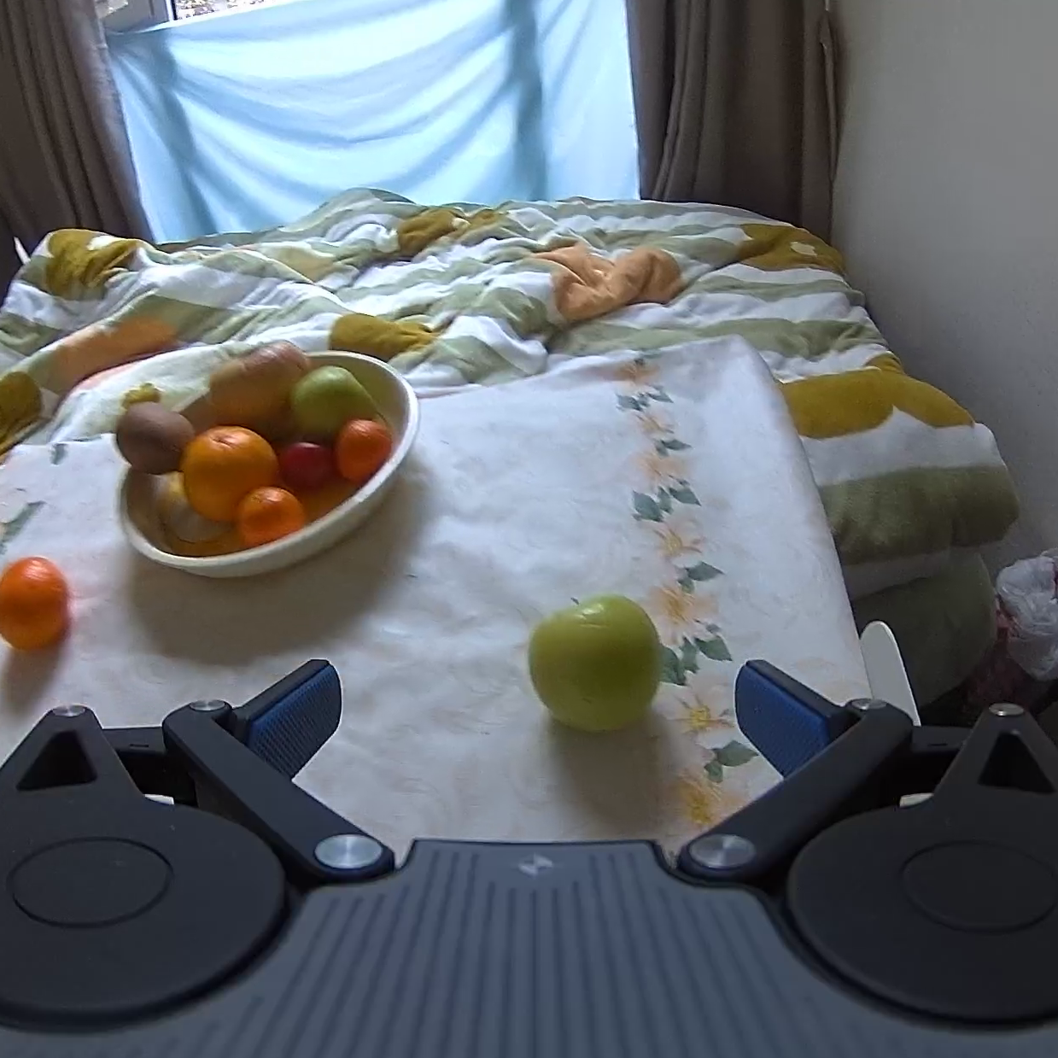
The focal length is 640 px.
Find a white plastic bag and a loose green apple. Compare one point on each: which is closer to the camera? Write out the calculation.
White plastic bag: pixel (1050, 611), depth ≈ 52.3 cm
Loose green apple: pixel (593, 663), depth ≈ 22.3 cm
Depths: 22.3 < 52.3
Answer: loose green apple
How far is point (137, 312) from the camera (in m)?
0.847
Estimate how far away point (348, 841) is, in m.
0.059
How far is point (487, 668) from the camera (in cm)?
27.3
